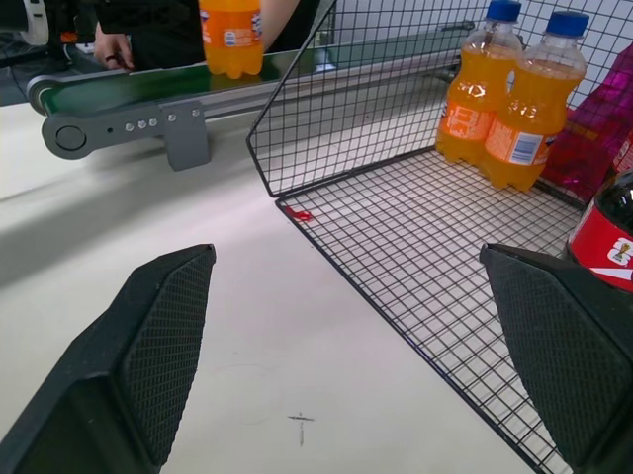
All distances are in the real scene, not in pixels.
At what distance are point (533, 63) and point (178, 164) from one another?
0.348m

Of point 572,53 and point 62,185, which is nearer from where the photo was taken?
point 572,53

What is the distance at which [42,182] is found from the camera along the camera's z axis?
381 millimetres

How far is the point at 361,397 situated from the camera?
0.757 ft

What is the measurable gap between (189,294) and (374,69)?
48.2 cm

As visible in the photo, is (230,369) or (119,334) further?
(230,369)

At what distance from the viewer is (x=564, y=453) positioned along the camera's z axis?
7.0 centimetres

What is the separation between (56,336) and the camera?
0.824 ft

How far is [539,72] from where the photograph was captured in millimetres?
338

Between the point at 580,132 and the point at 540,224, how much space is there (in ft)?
0.410

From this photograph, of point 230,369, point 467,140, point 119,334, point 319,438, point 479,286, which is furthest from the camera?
point 467,140

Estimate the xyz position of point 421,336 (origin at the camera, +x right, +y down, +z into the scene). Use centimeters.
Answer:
(7.4, 6.8, 26.6)

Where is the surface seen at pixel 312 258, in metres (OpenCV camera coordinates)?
(-0.001, 0.018, 0.318)

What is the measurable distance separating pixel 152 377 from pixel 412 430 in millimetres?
193

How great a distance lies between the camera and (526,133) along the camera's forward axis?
360 mm

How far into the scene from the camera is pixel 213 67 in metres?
0.429

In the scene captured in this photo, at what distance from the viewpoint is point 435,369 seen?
0.817 feet

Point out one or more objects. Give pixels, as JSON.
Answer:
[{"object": "conveyor", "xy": [149, 90]}]
